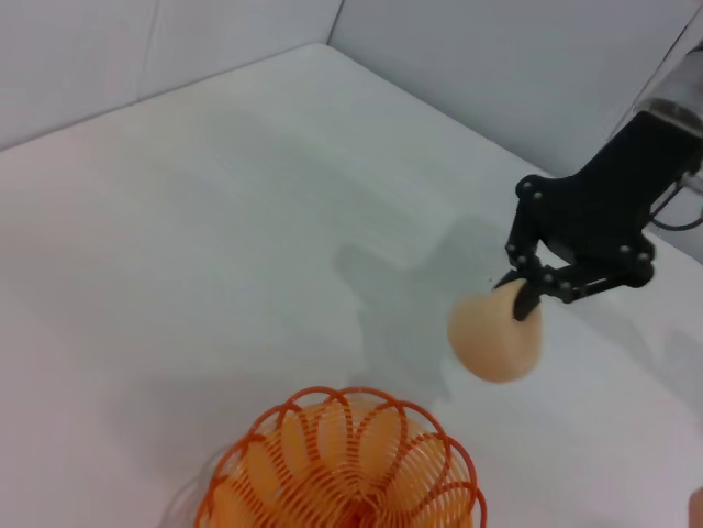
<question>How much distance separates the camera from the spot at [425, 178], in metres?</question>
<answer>Around 0.726 metres.</answer>
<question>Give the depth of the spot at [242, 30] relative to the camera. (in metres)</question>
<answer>Somewhere near 0.708 metres.</answer>
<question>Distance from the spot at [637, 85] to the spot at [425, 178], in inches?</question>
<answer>About 10.5 inches, straight-line.</answer>
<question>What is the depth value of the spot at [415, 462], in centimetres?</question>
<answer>It's about 41.5 centimetres away.</answer>
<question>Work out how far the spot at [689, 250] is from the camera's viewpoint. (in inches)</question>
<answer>33.5 inches or so.</answer>
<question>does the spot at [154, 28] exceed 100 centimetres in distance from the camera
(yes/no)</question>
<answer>No</answer>
